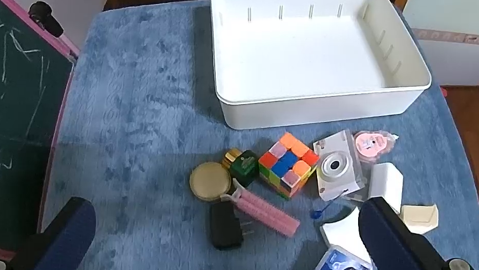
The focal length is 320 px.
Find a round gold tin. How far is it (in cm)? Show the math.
Position in the image: (209, 180)
Edge pixels: (192, 192), (227, 170)
Size in the image = sqrt((227 - 192)^2 + (192 - 170)^2) = 41 px
True size ≈ 5.3 cm
Distance from the camera = focal length * true size / size in the image = 320 * 5.3 / 41 = 41.4 cm
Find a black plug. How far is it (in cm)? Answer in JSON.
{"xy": [226, 227], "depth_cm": 35.9}
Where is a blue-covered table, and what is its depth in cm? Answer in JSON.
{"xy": [141, 127], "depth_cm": 46.4}
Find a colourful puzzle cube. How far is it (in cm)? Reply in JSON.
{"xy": [287, 165], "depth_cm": 36.5}
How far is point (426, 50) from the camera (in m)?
1.059
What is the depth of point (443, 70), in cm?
115.8
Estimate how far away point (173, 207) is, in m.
0.395
